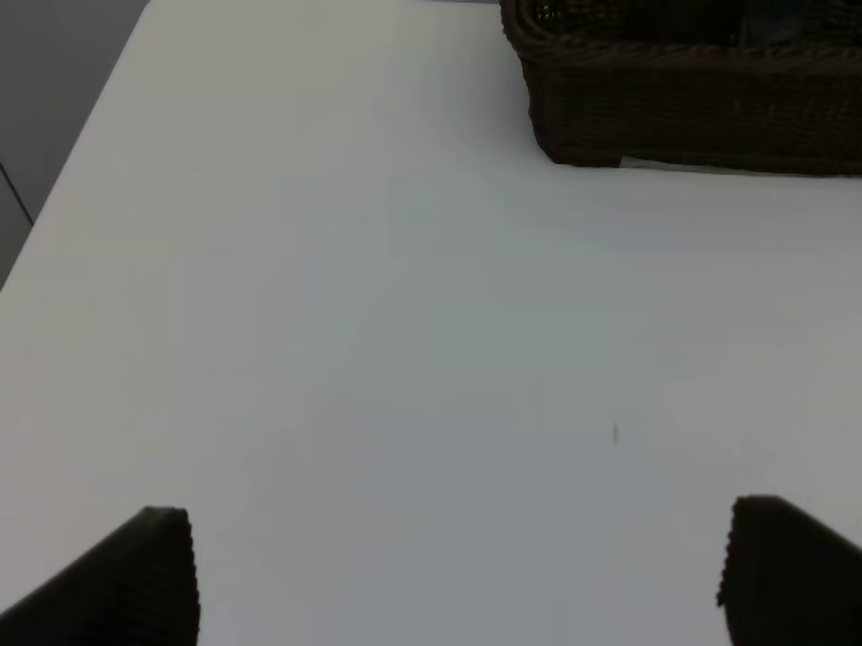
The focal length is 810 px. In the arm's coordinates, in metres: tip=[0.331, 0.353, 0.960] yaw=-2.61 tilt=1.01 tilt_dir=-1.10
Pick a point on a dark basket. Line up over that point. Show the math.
Dark basket: at (674, 96)
Going straight down, the gripper lands: below the image
Offset right in the image ~ 0.151 m
Offset up in the image ~ 0.326 m
Image right, in the arm's axes = (cos(yaw), sin(yaw)) = (cos(-2.61), sin(-2.61)) = (-0.862, -0.507)
Image up, in the arm's axes = (-sin(yaw), cos(yaw)) = (0.507, -0.862)
Move = offset right * image right + offset up * image up = 0.151 * (-0.862, -0.507) + 0.326 * (0.507, -0.862) = (0.035, -0.358) m
New position = tip + move = (0.331, 0.353) + (0.035, -0.358) = (0.366, -0.005) m
Length of the move = sqrt(0.035**2 + (-0.358)**2) = 0.360 m
Lined up before the move (within 0.02 m)? 0.360 >= 0.02, so no
